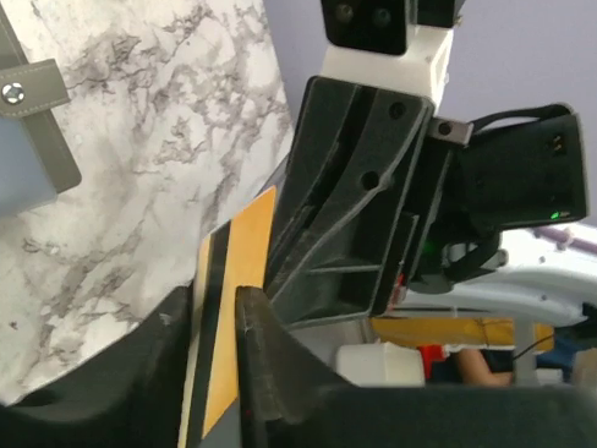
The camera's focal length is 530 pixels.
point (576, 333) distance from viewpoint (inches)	20.6
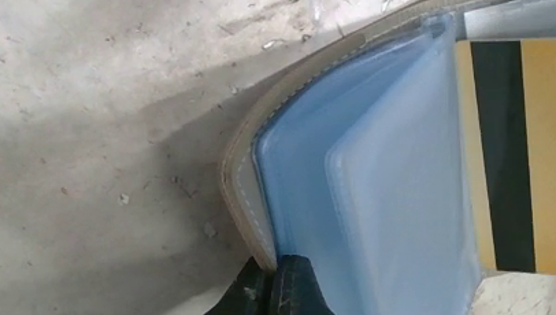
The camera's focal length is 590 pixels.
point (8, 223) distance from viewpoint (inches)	4.9
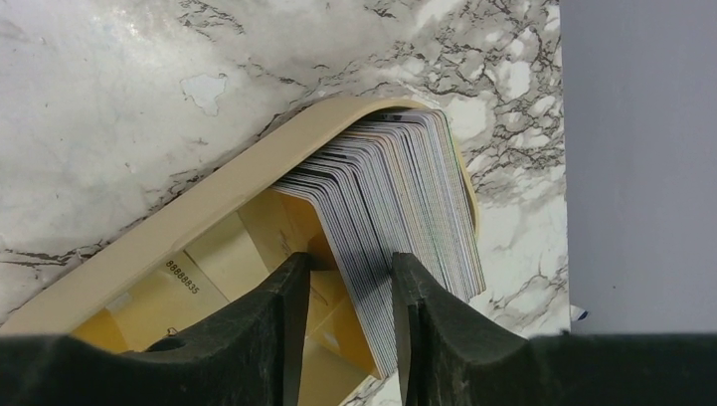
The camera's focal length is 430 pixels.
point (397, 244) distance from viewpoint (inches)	5.9
